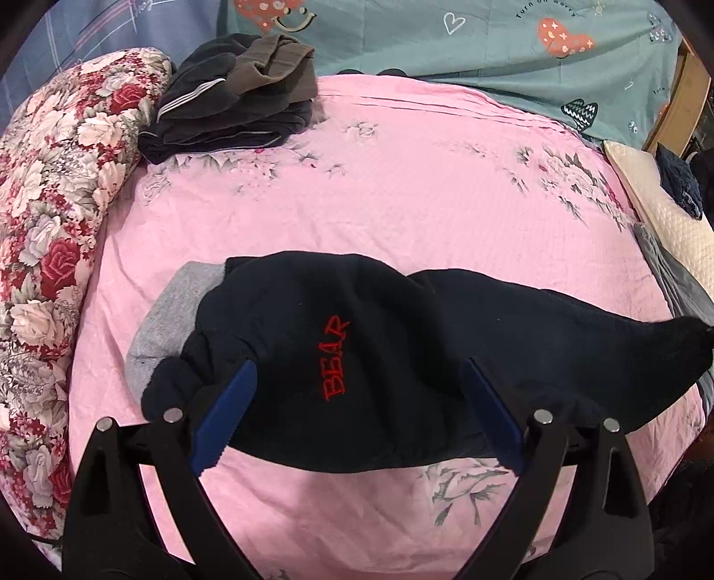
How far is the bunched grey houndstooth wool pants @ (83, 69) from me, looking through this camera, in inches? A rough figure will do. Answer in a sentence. I can't find the bunched grey houndstooth wool pants in this picture.
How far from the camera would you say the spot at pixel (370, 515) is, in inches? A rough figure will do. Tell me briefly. Roughly 6 inches.
